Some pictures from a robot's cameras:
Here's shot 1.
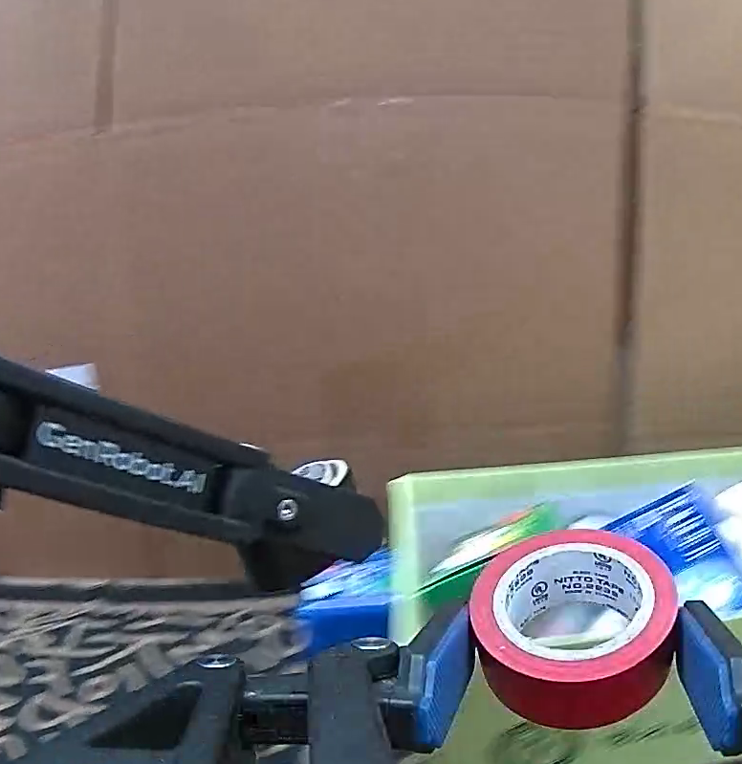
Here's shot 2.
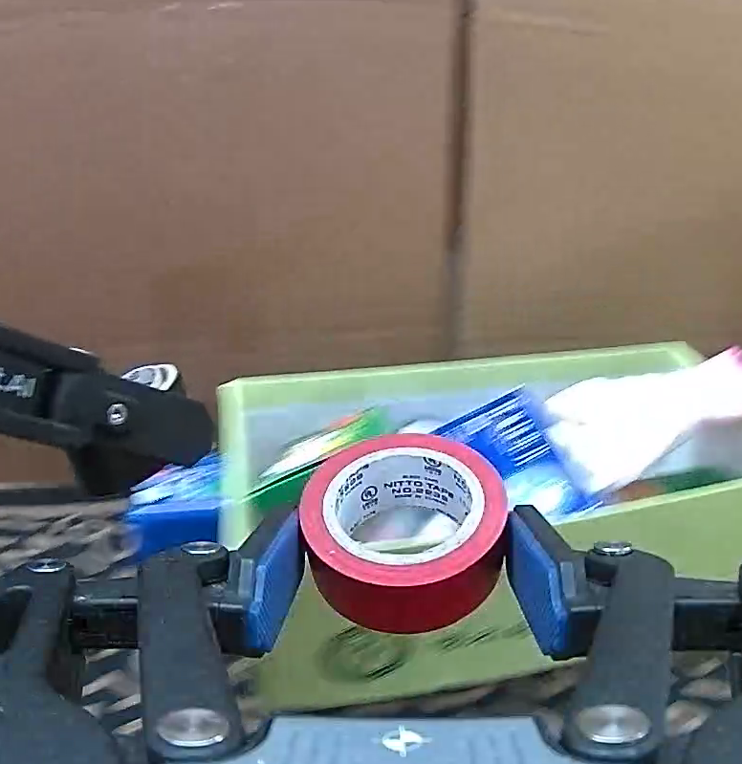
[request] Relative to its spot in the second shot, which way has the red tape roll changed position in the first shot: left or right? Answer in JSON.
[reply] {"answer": "right"}
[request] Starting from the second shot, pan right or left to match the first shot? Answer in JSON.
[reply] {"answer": "left"}
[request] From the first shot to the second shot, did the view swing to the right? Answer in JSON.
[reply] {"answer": "yes"}
